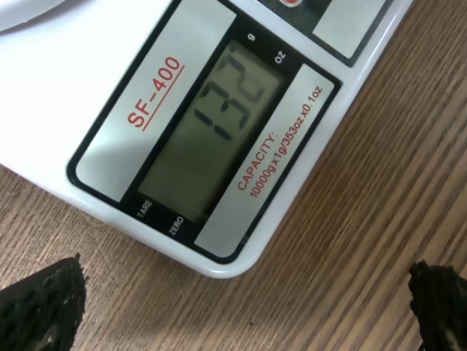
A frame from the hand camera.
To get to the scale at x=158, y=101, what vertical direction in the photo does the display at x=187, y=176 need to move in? up
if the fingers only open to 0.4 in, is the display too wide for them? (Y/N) Y
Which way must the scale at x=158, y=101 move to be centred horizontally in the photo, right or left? right
